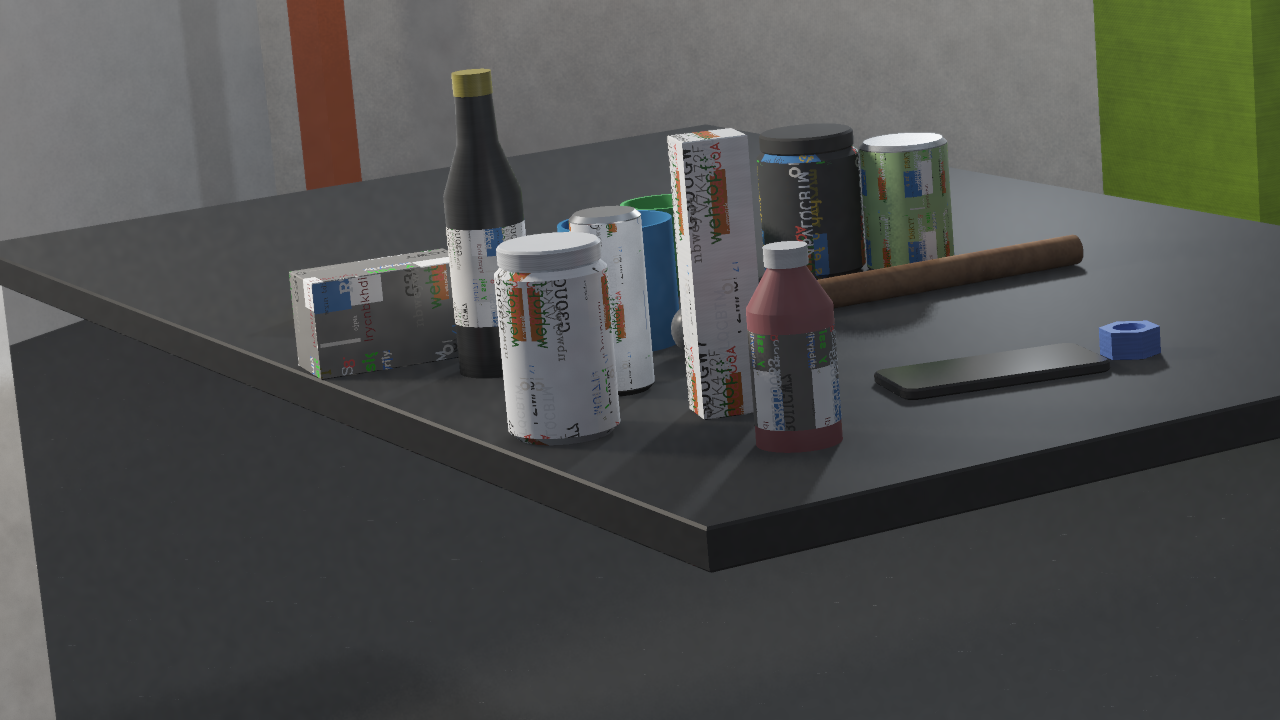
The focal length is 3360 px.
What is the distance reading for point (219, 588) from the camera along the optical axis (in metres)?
4.583

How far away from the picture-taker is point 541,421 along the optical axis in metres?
2.326

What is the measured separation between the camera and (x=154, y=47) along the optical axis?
6713mm

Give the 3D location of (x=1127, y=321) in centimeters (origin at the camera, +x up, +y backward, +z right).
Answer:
(2.8, -247.6, 35.9)

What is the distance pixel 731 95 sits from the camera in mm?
6510

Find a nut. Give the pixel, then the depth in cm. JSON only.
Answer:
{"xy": [1129, 340], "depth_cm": 244.0}

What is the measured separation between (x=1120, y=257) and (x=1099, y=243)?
6.9 cm

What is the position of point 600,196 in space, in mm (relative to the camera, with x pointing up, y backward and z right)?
(162, -3330, -39)

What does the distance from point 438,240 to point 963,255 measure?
2.020 feet

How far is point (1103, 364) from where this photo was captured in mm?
2409

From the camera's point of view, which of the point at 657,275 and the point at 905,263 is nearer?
the point at 657,275

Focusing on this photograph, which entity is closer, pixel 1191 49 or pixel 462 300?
pixel 462 300

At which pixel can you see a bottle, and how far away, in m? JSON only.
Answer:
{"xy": [793, 355], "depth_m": 2.243}

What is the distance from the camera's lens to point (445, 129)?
6.849 meters

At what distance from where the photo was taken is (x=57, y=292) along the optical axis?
3.134 m

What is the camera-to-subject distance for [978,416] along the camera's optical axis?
7.592 feet

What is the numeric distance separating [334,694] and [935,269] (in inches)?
61.23

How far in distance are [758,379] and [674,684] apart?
70.30 inches
